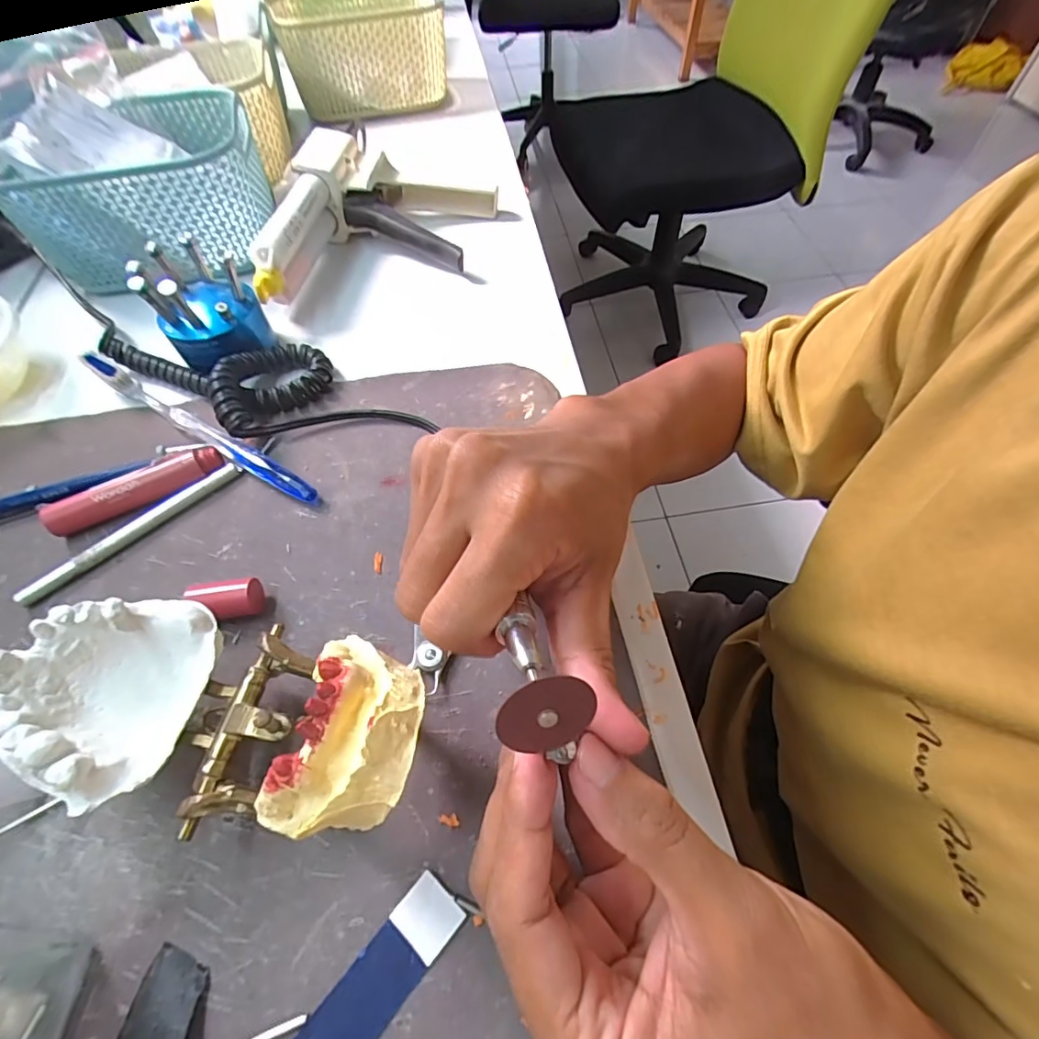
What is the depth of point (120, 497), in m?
0.27
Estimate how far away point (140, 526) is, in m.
0.27
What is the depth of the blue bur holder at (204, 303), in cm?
31.9
